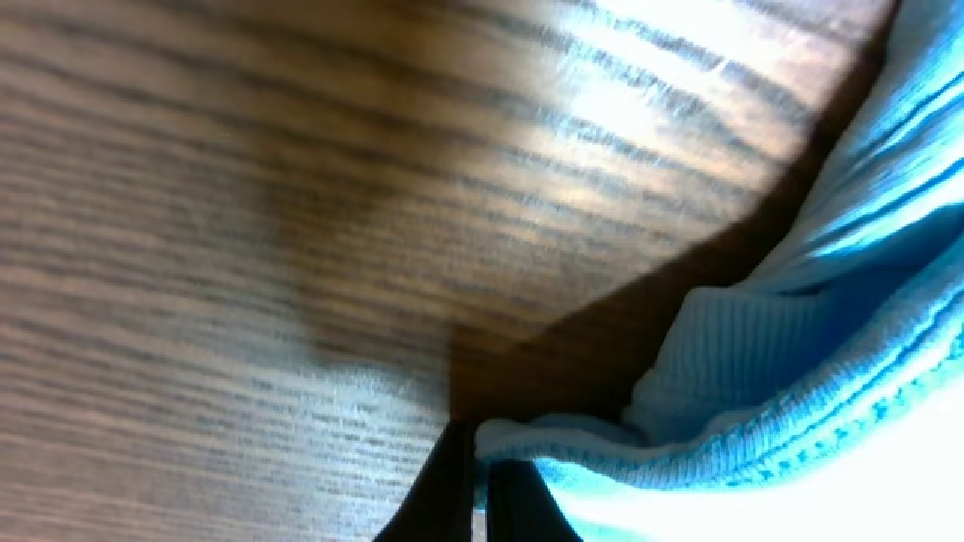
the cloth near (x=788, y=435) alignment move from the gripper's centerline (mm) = 48 right and 16 up
